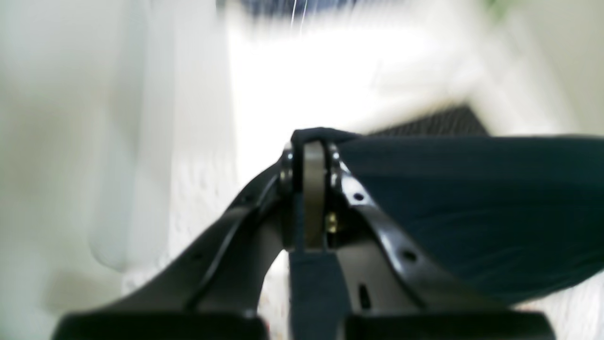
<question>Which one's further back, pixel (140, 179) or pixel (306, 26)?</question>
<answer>pixel (306, 26)</answer>
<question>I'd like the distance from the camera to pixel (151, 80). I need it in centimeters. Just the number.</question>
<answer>40.1</answer>
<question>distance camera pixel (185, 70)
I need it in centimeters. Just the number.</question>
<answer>41.4</answer>
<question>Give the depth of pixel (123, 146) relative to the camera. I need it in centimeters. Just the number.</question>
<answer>36.9</answer>
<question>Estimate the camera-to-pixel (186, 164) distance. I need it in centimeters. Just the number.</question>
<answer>37.4</answer>
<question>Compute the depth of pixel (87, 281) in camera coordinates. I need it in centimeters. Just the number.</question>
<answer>31.6</answer>
